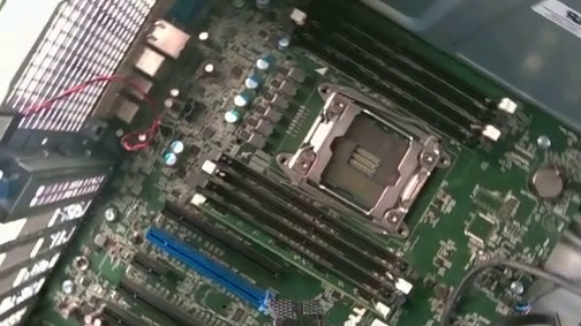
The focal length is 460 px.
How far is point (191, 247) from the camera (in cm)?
31.3
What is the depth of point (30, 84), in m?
0.202
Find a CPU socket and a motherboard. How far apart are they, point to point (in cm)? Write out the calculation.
CPU socket: pixel (369, 158), depth ≈ 31.1 cm
Motherboard: pixel (336, 164), depth ≈ 31.0 cm
Gap in the image plane ≈ 2.3 cm
Depth gap = 31.1 − 31.0 = 0.1 cm
Total distance = √(gap in the image plane² + depth gap²) = √(2.3² + 0.1²) = 2.3 cm
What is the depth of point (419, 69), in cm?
31.1
